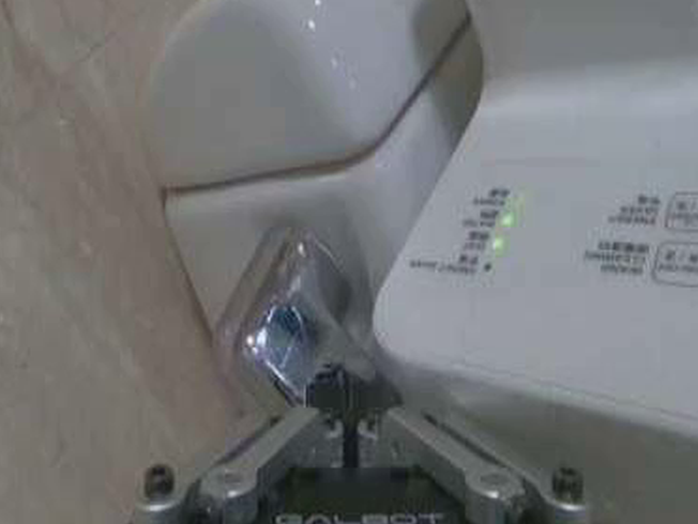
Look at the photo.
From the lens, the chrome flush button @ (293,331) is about 248mm away.
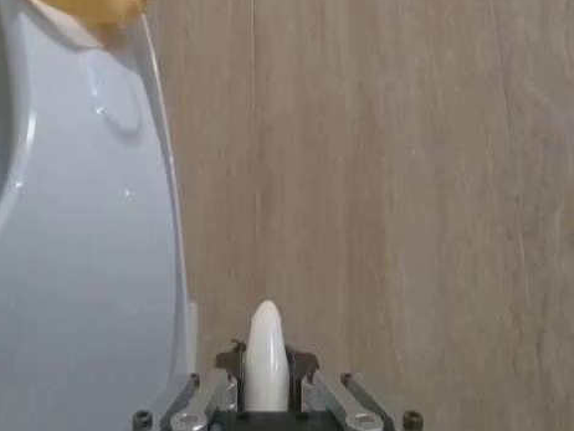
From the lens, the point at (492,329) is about 382mm away.
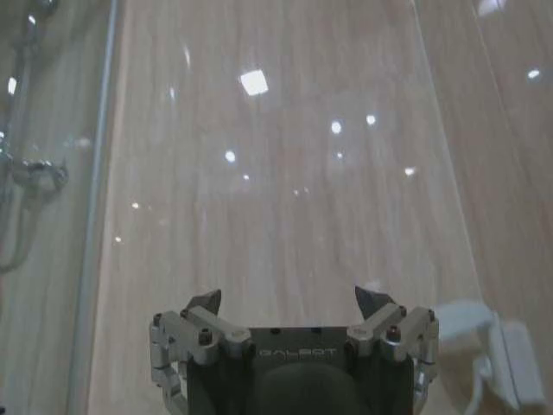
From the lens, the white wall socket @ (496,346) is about 448mm away.
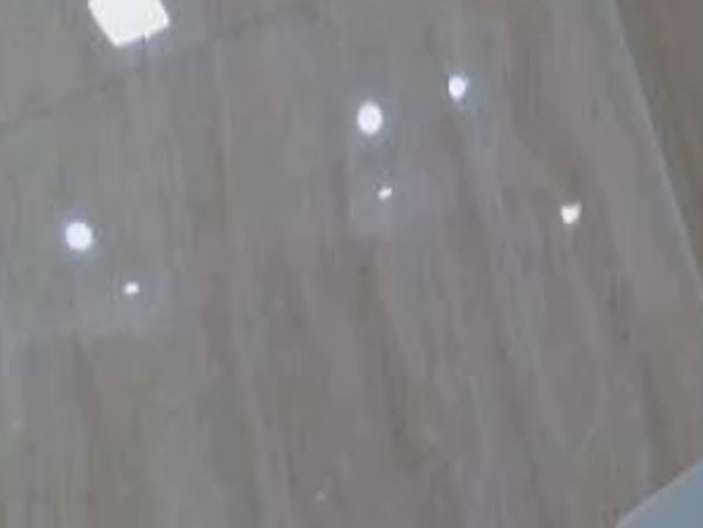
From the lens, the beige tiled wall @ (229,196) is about 779mm away.
